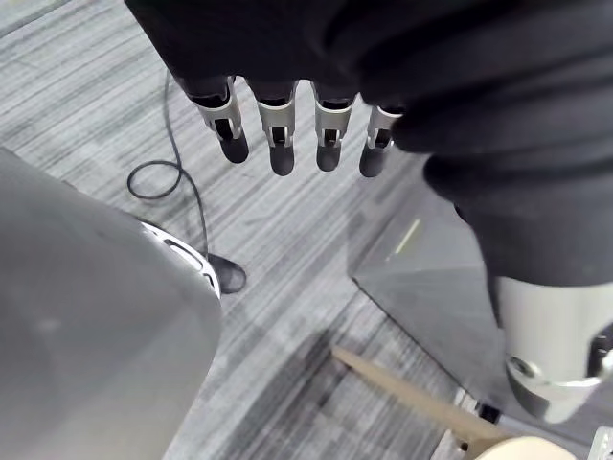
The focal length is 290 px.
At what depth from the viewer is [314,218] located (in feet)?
2.242

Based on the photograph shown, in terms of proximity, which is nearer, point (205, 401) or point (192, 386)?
point (192, 386)

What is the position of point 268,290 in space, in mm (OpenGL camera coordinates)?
(-97, -116, -614)

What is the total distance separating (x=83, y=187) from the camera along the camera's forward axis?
52.1 centimetres

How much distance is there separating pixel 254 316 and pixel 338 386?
0.805ft

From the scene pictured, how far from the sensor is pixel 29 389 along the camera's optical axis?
68mm

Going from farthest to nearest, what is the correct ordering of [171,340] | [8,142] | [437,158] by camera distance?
[8,142], [171,340], [437,158]

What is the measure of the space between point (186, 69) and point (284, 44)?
0.040 m

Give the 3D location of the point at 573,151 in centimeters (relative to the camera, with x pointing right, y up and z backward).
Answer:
(3.8, 1.2, -4.1)

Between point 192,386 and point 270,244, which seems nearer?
point 192,386

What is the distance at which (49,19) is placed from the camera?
1.801ft

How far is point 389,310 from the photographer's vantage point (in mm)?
677

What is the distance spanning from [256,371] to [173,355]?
51.0 centimetres

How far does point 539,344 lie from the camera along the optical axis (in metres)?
0.070

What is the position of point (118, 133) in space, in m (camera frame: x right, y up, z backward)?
(-0.376, 0.198, -0.556)

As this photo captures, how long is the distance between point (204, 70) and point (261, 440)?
653 millimetres

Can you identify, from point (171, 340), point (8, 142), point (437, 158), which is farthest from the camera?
point (8, 142)

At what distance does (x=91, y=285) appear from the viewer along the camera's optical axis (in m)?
0.089

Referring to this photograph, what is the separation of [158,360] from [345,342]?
59.3 centimetres

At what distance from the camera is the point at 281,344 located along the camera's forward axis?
604 millimetres

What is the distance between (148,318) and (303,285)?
0.541 meters

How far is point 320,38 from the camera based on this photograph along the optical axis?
61mm

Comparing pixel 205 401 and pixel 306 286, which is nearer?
pixel 205 401
